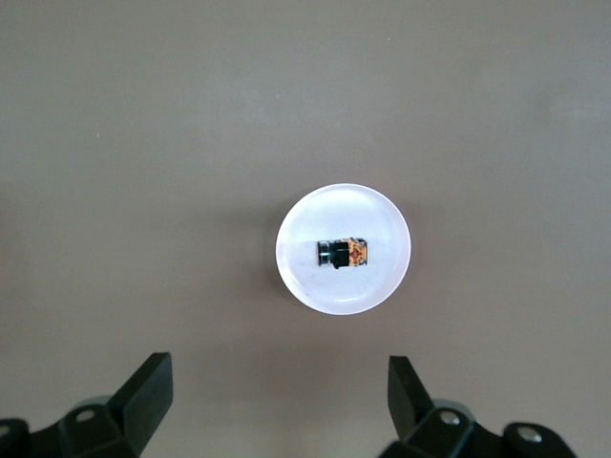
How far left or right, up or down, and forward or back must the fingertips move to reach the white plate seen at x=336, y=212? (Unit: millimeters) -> 54 mm to the right, 44 mm up, 353 mm forward
